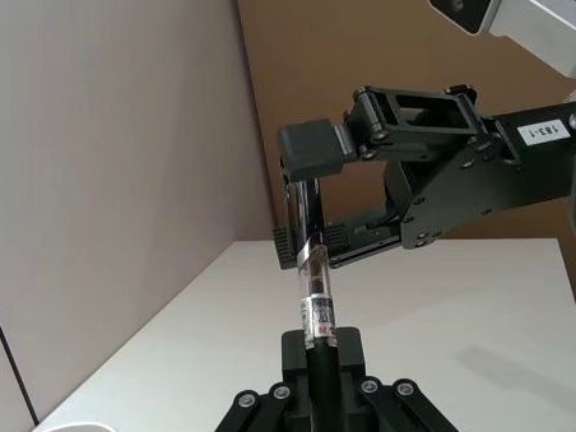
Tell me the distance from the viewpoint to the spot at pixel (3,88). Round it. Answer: The spot at pixel (3,88) appears at a camera distance of 48 cm.
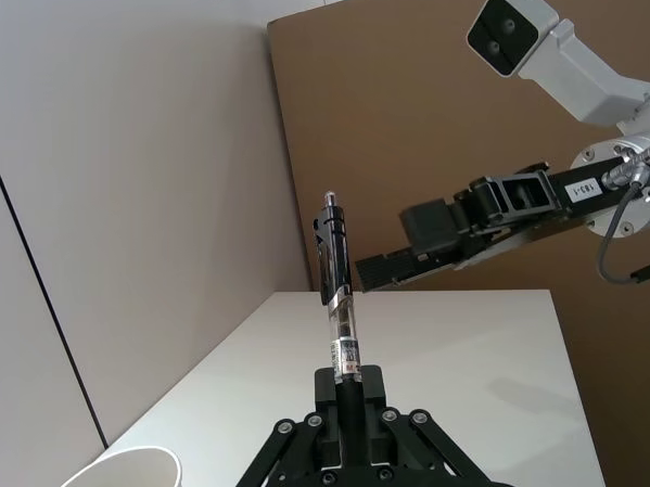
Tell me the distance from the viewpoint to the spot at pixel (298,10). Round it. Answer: The spot at pixel (298,10) appears at a camera distance of 102 cm.
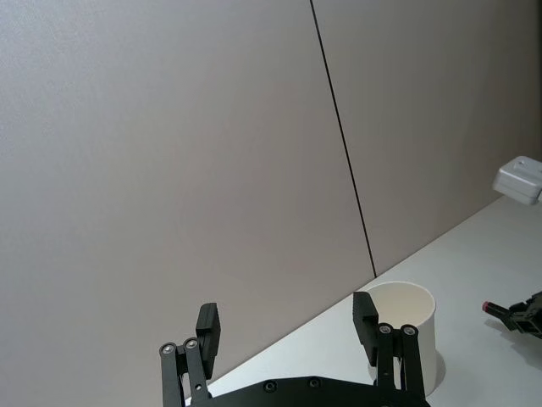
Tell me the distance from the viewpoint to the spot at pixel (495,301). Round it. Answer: The spot at pixel (495,301) appears at a camera distance of 49 cm.
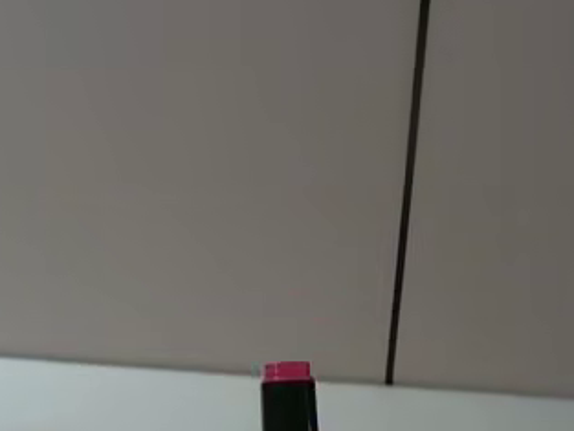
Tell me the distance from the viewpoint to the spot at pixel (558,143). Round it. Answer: The spot at pixel (558,143) appears at a camera distance of 33 cm.
